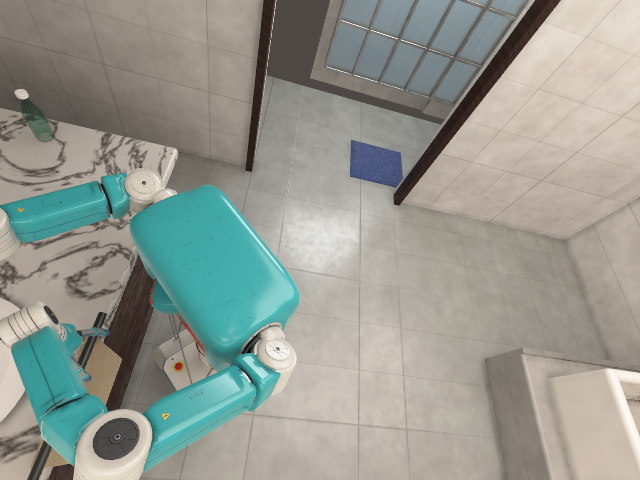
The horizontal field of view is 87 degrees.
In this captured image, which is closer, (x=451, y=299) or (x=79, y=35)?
(x=79, y=35)

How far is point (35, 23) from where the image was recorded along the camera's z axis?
70.58 inches

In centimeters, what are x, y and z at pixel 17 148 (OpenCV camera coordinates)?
(-111.2, -33.6, 123.2)

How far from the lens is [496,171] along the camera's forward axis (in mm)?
2482

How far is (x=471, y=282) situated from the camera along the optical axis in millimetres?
2639

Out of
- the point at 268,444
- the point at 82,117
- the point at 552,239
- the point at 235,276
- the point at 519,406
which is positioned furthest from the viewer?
the point at 552,239

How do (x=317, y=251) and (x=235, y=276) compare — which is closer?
(x=235, y=276)

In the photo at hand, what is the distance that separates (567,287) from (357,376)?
2.118 meters

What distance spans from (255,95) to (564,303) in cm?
289.7

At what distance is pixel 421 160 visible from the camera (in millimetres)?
2478

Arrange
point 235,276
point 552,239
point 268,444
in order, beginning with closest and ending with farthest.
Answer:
point 235,276 < point 268,444 < point 552,239

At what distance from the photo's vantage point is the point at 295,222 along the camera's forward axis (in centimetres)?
249.0

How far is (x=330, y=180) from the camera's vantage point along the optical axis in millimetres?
2787

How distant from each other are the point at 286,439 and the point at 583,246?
9.723ft

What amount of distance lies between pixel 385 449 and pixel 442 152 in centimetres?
192.2

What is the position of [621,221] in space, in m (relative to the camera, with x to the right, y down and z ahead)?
(2.435, -0.149, 2.707)

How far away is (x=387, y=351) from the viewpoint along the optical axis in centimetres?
217.8

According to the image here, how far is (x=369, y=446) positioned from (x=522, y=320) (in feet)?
5.123

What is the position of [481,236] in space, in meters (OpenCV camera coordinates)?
(1.407, -0.030, 2.920)

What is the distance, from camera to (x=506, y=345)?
2.435m

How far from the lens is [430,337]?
2.308 meters

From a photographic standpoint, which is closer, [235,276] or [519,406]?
[235,276]

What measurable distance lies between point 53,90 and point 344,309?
2351 mm
